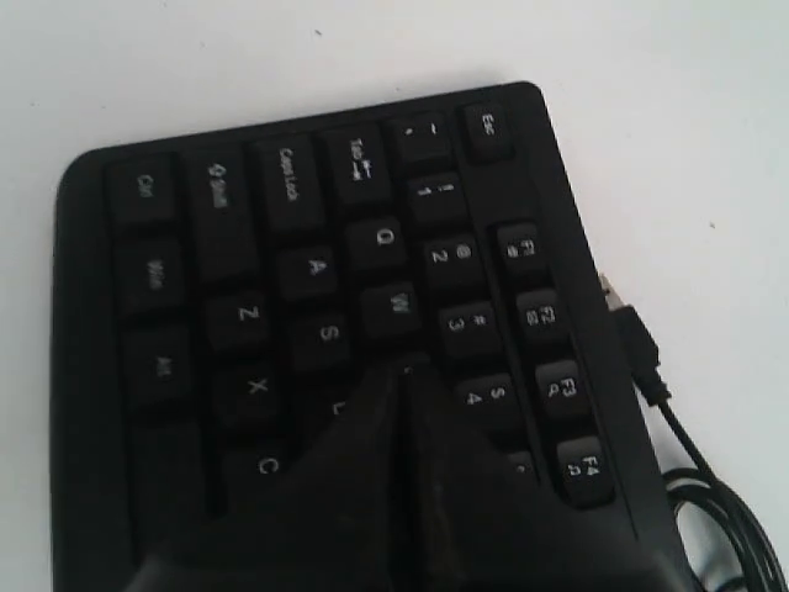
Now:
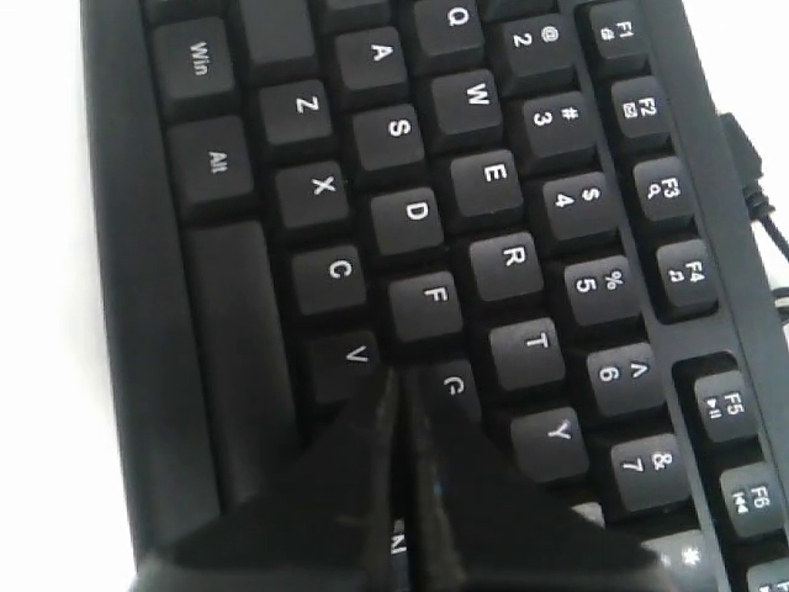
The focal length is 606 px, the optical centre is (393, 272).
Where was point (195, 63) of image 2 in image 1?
[151, 277]
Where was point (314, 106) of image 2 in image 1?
[255, 314]
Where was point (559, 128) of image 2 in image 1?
[470, 335]
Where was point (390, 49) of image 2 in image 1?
[324, 265]
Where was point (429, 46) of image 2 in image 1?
[359, 262]
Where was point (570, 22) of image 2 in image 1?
[482, 239]
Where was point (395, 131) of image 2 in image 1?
[325, 338]
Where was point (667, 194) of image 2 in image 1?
[566, 397]
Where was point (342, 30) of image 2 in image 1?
[284, 246]
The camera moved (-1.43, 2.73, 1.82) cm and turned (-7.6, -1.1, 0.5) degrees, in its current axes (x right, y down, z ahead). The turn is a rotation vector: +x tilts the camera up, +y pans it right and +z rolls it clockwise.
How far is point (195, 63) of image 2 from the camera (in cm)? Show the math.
In image 1: (151, 277)
Lens distortion: small
Without the rotation = (151, 277) rotated by (7.6, 1.1, -0.5) degrees = (162, 199)
Shift in y = 199 - 63 = 136 px
Pixels from centre = 199 - 272 = -73 px
Depth = (focal length · move down - pixels from centre · move ahead) / shift = (606 · 2.73 - (-73) · 1.82) / 136 = (1654.38 - (-132.86)) / 136 = 1787.24 / 136 = 13.1 cm
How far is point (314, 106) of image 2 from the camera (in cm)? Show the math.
In image 1: (255, 314)
Lens distortion: small
Without the rotation = (255, 314) rotated by (7.6, 1.1, -0.5) degrees = (267, 235)
Shift in y = 235 - 106 = 129 px
Pixels from centre = 235 - 272 = -37 px
Depth = (focal length · move down - pixels from centre · move ahead) / shift = (606 · 2.73 - (-37) · 1.82) / 129 = (1654.38 - (-67.34)) / 129 = 1721.72 / 129 = 13.3 cm
